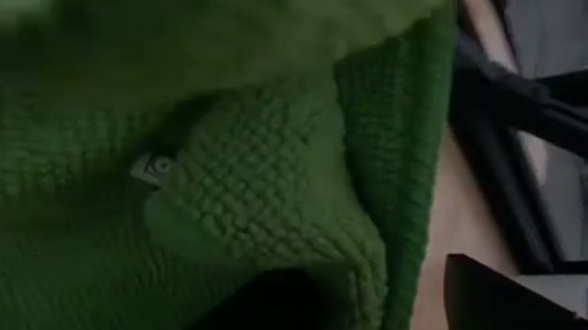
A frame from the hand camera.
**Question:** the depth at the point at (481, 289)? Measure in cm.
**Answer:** 8.1 cm

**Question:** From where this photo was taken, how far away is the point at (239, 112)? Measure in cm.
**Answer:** 8.7 cm

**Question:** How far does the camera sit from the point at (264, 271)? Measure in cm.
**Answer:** 8.9 cm

